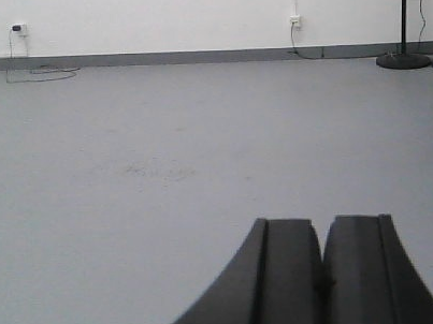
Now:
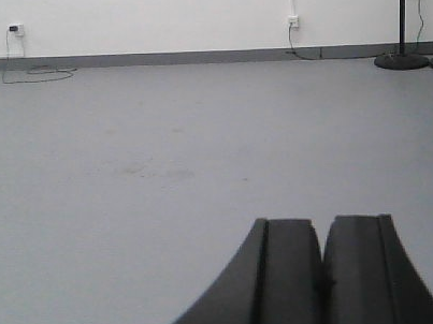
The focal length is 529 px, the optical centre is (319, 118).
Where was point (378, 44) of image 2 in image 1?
[380, 44]
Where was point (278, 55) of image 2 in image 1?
[280, 54]
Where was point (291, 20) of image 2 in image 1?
[293, 20]
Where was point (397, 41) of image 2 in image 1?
[398, 40]
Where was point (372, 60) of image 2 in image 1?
[373, 60]
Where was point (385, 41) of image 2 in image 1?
[386, 40]
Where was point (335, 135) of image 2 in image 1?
[337, 135]
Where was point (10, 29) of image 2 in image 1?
[13, 29]
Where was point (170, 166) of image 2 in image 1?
[172, 165]
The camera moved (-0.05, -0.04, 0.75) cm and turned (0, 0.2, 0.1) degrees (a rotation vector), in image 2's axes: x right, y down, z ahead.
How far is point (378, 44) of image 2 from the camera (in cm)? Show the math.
Match in image 1: (380, 44)
Lens distortion: small
Without the rotation = (380, 44) rotated by (0, -0.2, -0.1) degrees = (378, 44)
Disparity in x = 378 − 378 = 0 px, too small to triangulate
Depth by eye ≈ 401.3 cm
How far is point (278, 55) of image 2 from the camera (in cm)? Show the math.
Match in image 1: (280, 54)
Lens distortion: small
Without the rotation = (280, 54) rotated by (0, -0.2, -0.1) degrees = (278, 54)
Disparity in y = 54 − 55 = -1 px, too small to triangulate
Depth by eye ≈ 405.0 cm
